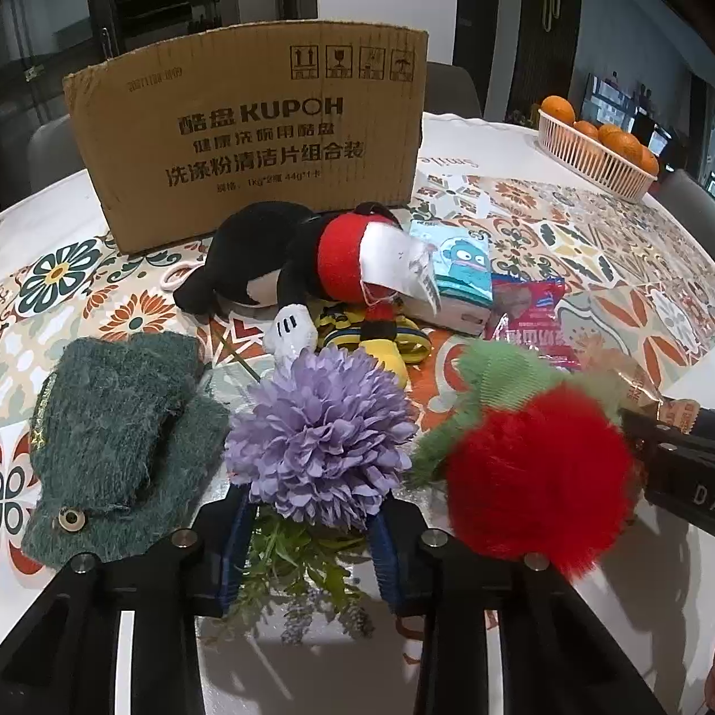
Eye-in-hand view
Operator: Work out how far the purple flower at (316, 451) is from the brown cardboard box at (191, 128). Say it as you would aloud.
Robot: One hundred ninety-eight millimetres.
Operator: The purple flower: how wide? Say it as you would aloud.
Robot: Forty-eight millimetres.
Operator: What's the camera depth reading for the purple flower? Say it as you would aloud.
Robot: Ninety millimetres.
